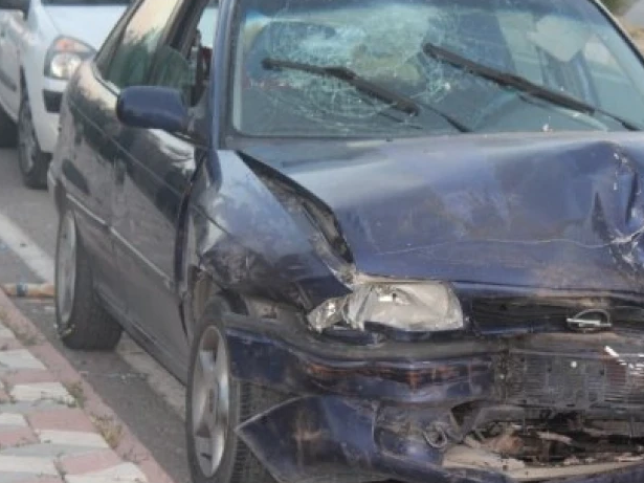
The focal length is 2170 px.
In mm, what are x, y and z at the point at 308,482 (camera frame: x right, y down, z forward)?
(-33, 590, 5332)

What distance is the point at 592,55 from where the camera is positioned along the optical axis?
6.79 meters

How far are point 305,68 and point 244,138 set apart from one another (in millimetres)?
378

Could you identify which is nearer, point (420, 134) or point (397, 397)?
point (397, 397)

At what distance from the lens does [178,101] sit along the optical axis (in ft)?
21.0

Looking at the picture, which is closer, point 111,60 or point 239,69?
point 239,69

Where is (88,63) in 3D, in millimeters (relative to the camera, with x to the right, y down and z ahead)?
(-897, -684, 8333)

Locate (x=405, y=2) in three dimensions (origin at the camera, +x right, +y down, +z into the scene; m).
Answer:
(0.26, -0.74, 6.73)

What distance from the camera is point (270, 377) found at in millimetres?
5344

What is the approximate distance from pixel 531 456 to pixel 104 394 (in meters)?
2.47

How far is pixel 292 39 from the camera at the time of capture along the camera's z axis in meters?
6.60

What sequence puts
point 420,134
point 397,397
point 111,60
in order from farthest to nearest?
point 111,60, point 420,134, point 397,397

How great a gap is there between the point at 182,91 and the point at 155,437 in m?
1.08

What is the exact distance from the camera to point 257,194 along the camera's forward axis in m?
5.77

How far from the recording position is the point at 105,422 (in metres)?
6.53

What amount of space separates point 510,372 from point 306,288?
552 millimetres

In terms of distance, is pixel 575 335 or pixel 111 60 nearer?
pixel 575 335

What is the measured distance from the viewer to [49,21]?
12.3 metres

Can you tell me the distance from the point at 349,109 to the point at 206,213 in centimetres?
69

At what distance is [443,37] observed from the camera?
21.8 ft

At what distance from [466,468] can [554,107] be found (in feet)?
5.40

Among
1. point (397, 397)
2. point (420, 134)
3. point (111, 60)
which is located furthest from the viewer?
point (111, 60)

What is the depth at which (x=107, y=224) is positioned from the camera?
7.25 meters
